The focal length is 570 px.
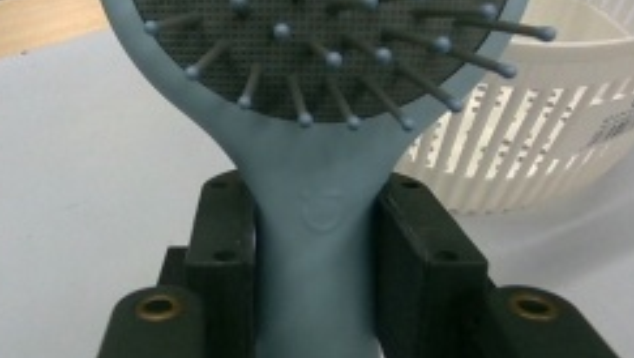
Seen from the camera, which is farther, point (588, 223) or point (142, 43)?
point (588, 223)

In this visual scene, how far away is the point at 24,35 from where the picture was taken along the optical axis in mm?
364

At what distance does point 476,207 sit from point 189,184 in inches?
5.15

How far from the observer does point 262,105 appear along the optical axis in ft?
0.277

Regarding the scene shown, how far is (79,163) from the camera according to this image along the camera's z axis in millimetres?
273

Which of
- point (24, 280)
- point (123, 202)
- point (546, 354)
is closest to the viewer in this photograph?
point (546, 354)

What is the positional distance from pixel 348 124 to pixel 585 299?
0.659 ft

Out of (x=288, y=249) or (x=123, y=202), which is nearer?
(x=288, y=249)

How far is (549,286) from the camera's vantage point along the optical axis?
0.798ft

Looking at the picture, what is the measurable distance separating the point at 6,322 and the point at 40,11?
248mm

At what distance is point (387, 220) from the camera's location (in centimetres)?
9.2

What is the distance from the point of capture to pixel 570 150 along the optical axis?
222 millimetres

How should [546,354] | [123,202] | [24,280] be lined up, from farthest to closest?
[123,202]
[24,280]
[546,354]

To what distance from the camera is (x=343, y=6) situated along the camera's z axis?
7.9 cm

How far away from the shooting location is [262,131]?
0.086 meters

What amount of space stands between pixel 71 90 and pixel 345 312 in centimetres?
26.5

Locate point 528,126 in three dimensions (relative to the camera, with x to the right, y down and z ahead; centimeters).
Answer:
(7.3, -1.8, 20.5)

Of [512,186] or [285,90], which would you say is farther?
[512,186]

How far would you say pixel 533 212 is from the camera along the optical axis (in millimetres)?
266

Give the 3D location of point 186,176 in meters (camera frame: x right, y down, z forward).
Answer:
(-0.064, -0.001, 0.270)

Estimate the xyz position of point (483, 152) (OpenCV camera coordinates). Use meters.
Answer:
(0.062, -0.010, 0.221)

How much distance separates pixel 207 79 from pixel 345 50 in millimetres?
21

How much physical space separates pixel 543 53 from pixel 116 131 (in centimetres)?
20.5
